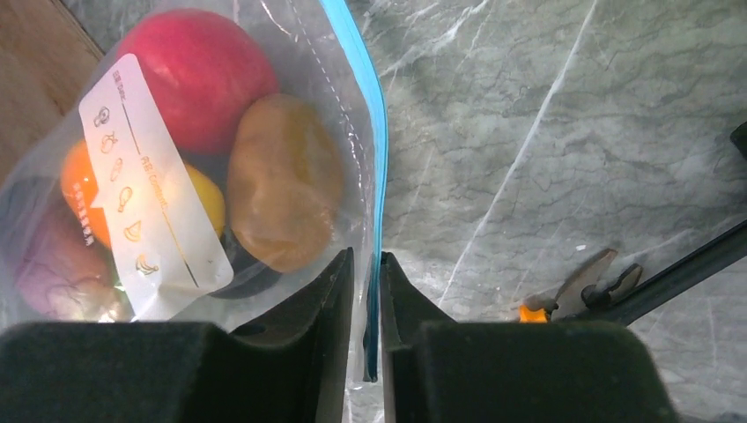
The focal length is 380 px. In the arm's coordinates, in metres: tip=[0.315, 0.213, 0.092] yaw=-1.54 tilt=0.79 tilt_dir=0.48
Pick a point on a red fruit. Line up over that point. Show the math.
Red fruit: pixel (209, 72)
Going straight down, the gripper lands at: (426, 219)
Offset right in the picture ≈ -0.085 m
Offset up in the picture ≈ 0.077 m
Picture right, in the arm's axes = (cos(yaw), sin(yaw)) = (cos(-1.54), sin(-1.54)) = (0.031, -1.000)
Picture up, in the arm's axes = (-sin(yaw), cos(yaw)) = (1.000, 0.031)
Move = offset right × picture right + offset up × picture up = -0.085 × (0.031, -1.000) + 0.077 × (1.000, 0.031) = (0.074, 0.087) m
New position = tip + move = (0.315, 0.213) + (0.074, 0.087) = (0.389, 0.300) m
Distance to move = √(0.074² + 0.087²) = 0.114 m
Already lined up (within 0.02 m)? 0.114 ≥ 0.02, so no
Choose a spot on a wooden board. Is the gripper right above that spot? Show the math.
Wooden board: pixel (50, 55)
Going straight down, the gripper lands at: (426, 219)
Offset right in the picture ≈ -0.301 m
Offset up in the picture ≈ 0.113 m
Picture right, in the arm's axes = (cos(yaw), sin(yaw)) = (cos(-1.54), sin(-1.54)) = (0.031, -1.000)
Picture up, in the arm's axes = (-sin(yaw), cos(yaw)) = (1.000, 0.031)
Move = offset right × picture right + offset up × picture up = -0.301 × (0.031, -1.000) + 0.113 × (1.000, 0.031) = (0.104, 0.305) m
New position = tip + move = (0.315, 0.213) + (0.104, 0.305) = (0.419, 0.518) m
Distance to move = √(0.104² + 0.305²) = 0.322 m
Lined up (within 0.02 m)? 0.322 ≥ 0.02, so no
